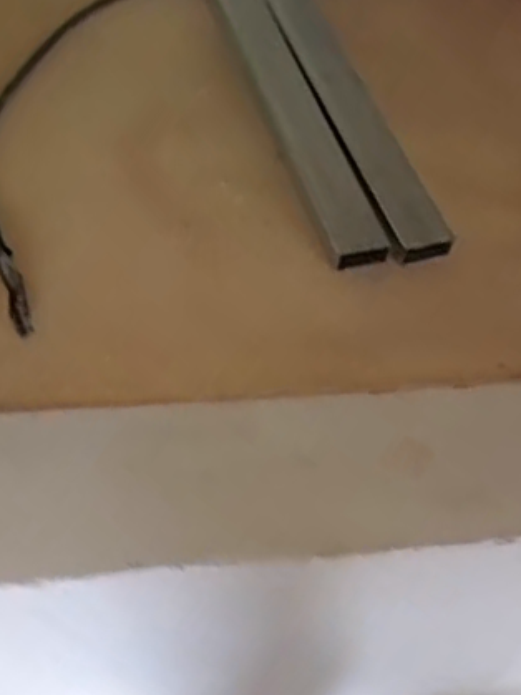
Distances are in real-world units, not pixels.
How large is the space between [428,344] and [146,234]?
278mm

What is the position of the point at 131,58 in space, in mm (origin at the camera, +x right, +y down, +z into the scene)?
(-138, -307, 995)

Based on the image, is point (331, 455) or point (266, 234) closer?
point (331, 455)

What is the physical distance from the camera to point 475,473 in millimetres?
727

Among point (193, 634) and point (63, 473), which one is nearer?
point (63, 473)

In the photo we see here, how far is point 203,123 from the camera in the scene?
3.084ft

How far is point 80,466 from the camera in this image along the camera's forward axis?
697 mm

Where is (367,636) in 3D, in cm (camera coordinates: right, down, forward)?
(10.7, 28.9, 92.0)

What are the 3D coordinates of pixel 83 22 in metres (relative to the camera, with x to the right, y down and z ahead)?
(-0.196, -0.358, 1.030)

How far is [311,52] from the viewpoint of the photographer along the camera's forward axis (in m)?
0.999

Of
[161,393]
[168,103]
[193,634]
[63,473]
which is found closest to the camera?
[63,473]

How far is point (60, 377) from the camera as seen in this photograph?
752mm

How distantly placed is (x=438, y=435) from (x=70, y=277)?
1.120ft

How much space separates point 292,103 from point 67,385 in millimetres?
391

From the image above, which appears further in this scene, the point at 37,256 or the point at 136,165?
the point at 136,165

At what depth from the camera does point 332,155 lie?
2.992 feet

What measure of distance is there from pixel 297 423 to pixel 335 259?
0.622ft

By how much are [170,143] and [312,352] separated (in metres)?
0.271

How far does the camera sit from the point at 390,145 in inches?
36.54

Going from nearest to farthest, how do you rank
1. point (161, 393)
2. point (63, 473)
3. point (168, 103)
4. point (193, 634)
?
1. point (63, 473)
2. point (161, 393)
3. point (193, 634)
4. point (168, 103)

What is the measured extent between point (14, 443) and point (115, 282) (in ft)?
0.610

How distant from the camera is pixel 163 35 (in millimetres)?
1012

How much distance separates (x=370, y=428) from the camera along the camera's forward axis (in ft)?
2.392
